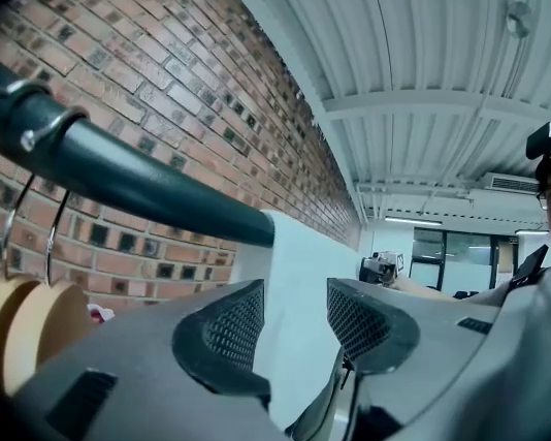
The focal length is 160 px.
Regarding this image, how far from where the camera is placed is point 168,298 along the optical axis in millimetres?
425

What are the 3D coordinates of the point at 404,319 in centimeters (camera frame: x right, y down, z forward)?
(5.7, 4.7, 5.2)

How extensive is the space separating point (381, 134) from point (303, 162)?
1.251m

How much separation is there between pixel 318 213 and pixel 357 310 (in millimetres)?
1209

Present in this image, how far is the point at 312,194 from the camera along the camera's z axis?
1.111m

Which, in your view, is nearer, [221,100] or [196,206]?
[196,206]

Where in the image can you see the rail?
(141, 185)

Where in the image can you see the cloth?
(298, 274)

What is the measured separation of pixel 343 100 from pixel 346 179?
101.1 centimetres

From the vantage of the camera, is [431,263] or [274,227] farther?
[431,263]

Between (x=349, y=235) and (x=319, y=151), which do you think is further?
(x=349, y=235)

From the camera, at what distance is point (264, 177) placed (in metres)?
0.695

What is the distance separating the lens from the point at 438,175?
5.014ft

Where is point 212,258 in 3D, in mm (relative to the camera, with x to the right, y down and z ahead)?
(-224, 137, 541)

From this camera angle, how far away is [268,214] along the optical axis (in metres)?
0.114

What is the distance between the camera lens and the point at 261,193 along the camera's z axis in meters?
0.696

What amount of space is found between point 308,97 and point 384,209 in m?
3.210

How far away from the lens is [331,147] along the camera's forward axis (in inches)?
52.20

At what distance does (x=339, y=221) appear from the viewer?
1873 mm
